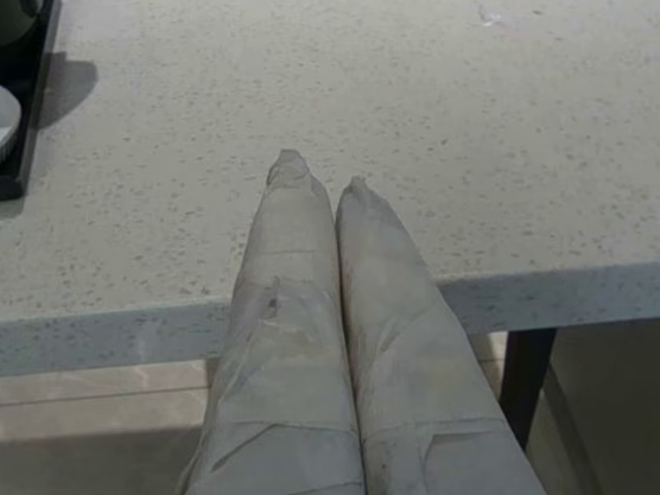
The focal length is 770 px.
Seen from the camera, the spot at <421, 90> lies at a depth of 44.4 cm.
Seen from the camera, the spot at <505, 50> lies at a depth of 47.5 cm.
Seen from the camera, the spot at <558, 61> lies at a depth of 46.6 cm.
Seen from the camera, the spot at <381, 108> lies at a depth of 43.3 cm.
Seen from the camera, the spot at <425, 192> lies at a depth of 38.4 cm.
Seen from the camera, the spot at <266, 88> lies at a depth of 44.6 cm.
